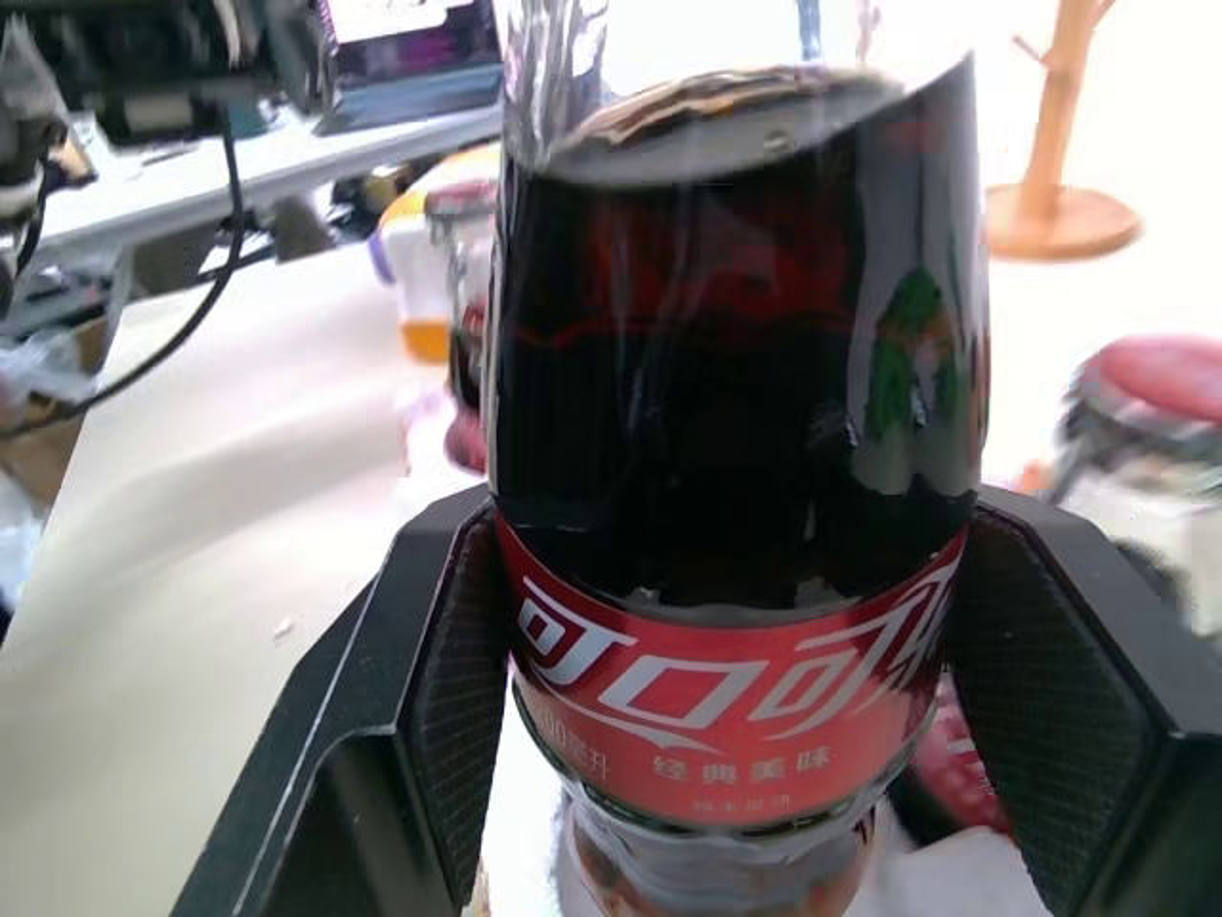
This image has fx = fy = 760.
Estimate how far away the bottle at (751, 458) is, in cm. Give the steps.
True size ≈ 4.4 cm
Endpoints: (489, 458), (978, 458)
Size in pixels = 978 − 489 = 489 px
Depth = focal length × true size ÷ size in pixels = 760 × 4.4 ÷ 489 = 6.8 cm
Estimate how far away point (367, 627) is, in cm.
6.5
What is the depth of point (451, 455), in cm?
27.7
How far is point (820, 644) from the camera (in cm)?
6.4
